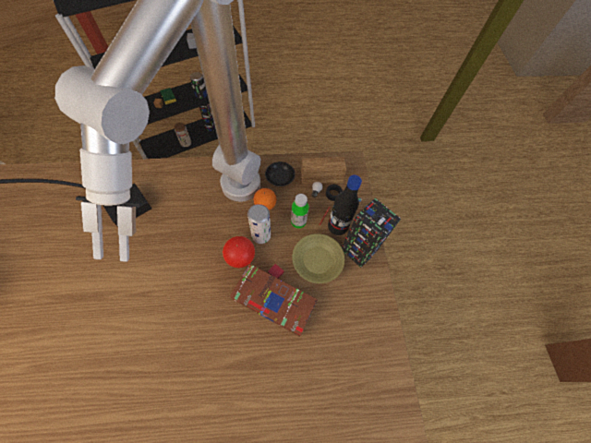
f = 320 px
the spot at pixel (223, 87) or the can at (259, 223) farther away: can at (259, 223)
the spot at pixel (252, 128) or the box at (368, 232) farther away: spot at pixel (252, 128)
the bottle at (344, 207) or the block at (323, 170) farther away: block
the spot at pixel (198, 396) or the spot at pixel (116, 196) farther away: spot at pixel (198, 396)
